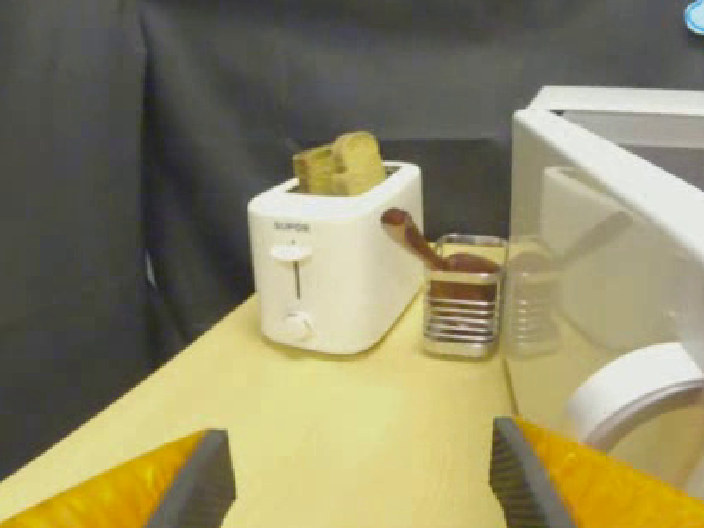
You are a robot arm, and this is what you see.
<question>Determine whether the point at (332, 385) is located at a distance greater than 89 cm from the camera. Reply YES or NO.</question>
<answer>NO.</answer>
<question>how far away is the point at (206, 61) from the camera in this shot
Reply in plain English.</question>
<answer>The depth at the point at (206, 61) is 86.9 cm.</answer>
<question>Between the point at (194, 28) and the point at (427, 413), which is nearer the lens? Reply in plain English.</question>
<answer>Between the point at (427, 413) and the point at (194, 28), the one that comes first in depth is the point at (427, 413).</answer>
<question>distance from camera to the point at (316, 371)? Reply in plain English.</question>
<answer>Looking through the camera, the point at (316, 371) is about 55.5 cm away.</answer>
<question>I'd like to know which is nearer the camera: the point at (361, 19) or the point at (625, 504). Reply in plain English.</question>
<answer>Out of the point at (361, 19) and the point at (625, 504), closest to the camera is the point at (625, 504).</answer>
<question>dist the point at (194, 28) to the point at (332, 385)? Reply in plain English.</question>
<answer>Measured in 3D, the distance from the point at (194, 28) to the point at (332, 385) is 72.0 cm.</answer>
